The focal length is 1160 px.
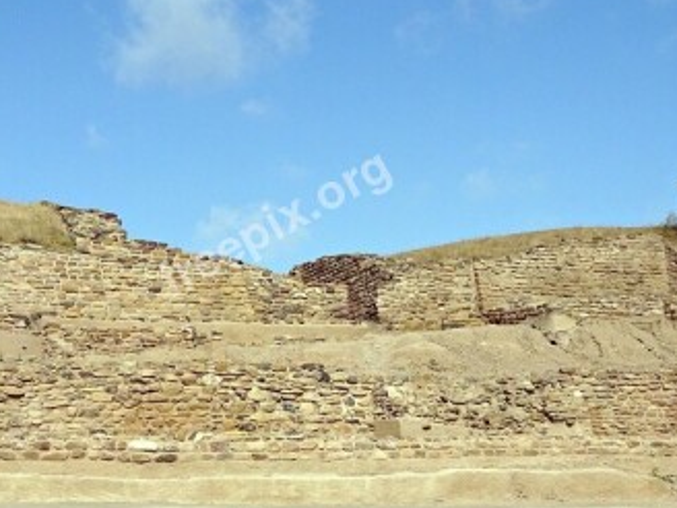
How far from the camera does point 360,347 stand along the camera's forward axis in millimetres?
25421

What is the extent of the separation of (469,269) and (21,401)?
19.7 metres

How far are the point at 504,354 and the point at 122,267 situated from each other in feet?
33.3

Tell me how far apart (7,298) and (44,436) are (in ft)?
40.5

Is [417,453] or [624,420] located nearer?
[417,453]

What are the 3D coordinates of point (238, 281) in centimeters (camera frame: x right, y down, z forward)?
(-266, 75, 3073)

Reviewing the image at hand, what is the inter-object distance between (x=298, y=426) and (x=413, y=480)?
8.34 feet

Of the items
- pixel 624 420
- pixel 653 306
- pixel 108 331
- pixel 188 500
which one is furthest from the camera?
pixel 653 306

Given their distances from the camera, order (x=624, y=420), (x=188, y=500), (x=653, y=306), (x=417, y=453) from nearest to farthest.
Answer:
1. (x=188, y=500)
2. (x=417, y=453)
3. (x=624, y=420)
4. (x=653, y=306)

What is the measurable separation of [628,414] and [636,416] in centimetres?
22

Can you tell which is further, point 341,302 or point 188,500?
point 341,302

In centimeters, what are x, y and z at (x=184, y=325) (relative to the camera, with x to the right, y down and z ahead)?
(-367, 171, 2755)

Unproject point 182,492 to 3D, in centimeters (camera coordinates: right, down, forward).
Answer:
(-204, 312, 1501)

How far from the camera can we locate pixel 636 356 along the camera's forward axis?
89.1 ft

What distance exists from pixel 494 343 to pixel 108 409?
11.8m

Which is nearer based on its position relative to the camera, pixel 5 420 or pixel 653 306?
pixel 5 420

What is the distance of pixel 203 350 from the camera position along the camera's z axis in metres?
25.2

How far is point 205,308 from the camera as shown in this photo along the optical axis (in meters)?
30.0

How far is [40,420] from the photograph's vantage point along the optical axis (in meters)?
16.4

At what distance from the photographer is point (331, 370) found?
18992 mm

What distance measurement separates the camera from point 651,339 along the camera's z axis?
2850cm

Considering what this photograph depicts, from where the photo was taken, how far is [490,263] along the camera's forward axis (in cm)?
3466

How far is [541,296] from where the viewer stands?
1347 inches
